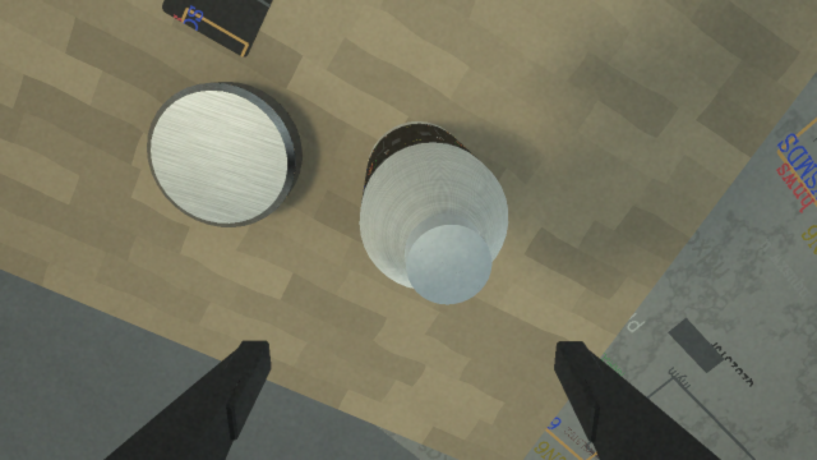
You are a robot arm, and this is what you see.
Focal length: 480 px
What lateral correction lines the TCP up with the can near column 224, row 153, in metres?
0.109 m to the left, more or less.
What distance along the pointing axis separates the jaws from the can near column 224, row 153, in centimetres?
About 17.0 cm along the axis.
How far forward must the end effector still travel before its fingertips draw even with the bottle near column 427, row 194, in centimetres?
Roughly 7.6 cm ahead of the tips.
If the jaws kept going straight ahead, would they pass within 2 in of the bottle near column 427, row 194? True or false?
True.
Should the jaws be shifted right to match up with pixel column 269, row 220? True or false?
False.
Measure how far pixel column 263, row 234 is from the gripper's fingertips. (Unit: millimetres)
233 mm, roughly.
